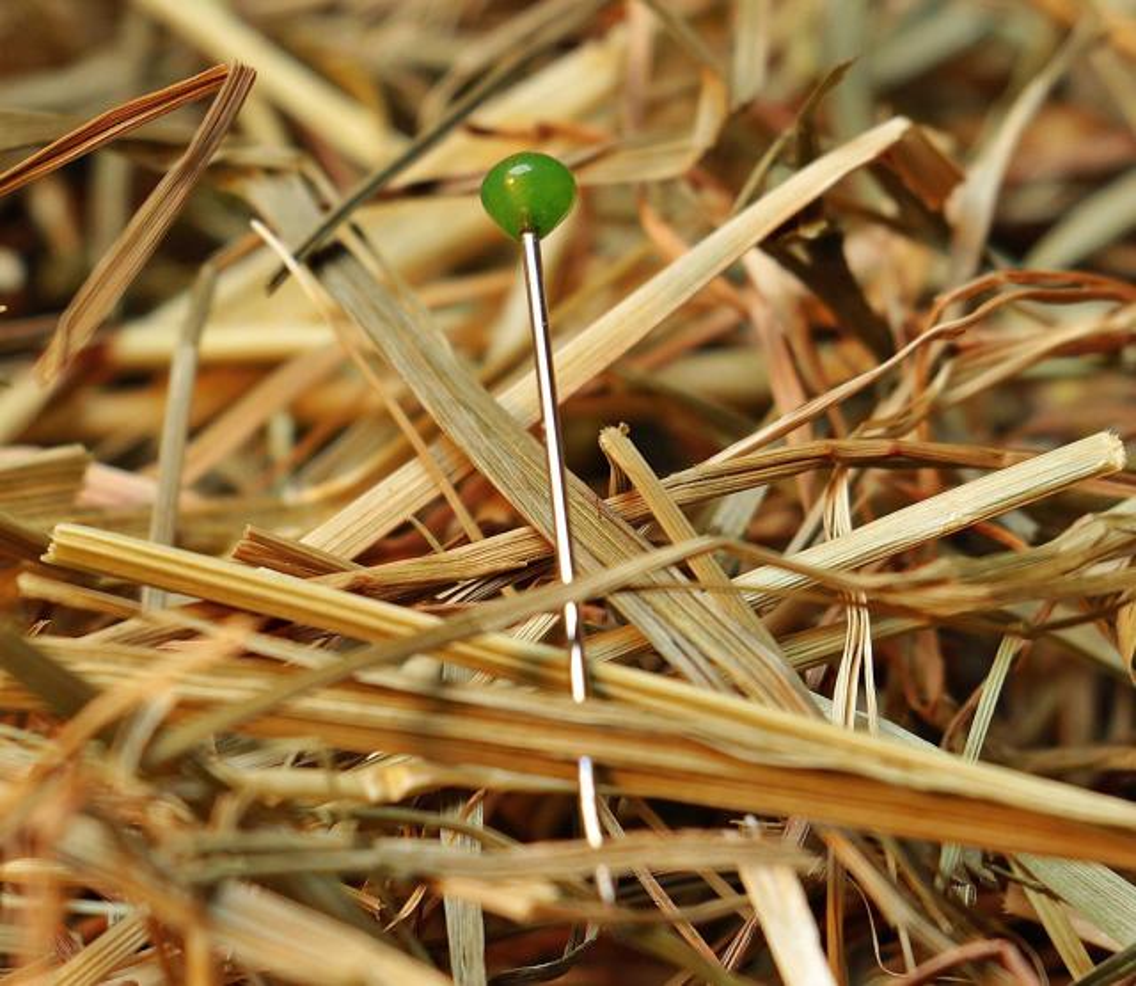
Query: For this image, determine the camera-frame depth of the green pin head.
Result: 89 mm
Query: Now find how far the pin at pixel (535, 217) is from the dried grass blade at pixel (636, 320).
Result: 8 mm
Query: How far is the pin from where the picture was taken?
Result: 90 mm
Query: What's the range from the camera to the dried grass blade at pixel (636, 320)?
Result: 95 mm
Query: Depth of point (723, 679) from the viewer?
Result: 82 mm
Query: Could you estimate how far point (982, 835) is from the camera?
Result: 76 mm
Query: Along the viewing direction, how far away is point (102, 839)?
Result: 71 mm
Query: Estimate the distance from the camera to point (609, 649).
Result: 85 mm
